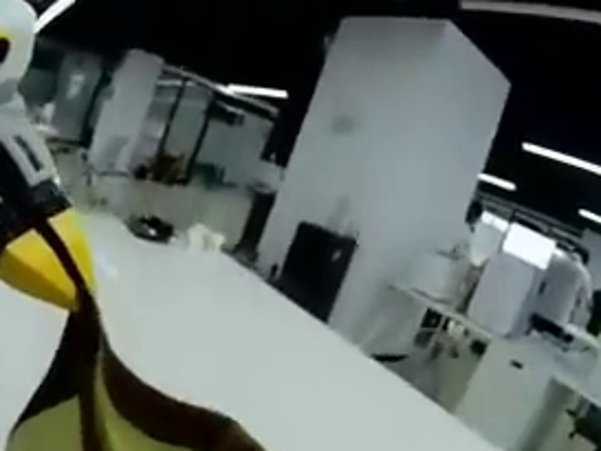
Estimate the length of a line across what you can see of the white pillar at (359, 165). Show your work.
Actual size ≈ 141.2 cm
Edge pixels: (295, 142), (467, 205)
Apparent size = √((467 - 295)² + (205 - 142)²) = 183 px
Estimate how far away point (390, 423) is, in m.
0.936
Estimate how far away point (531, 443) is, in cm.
232.2
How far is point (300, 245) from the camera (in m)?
3.025
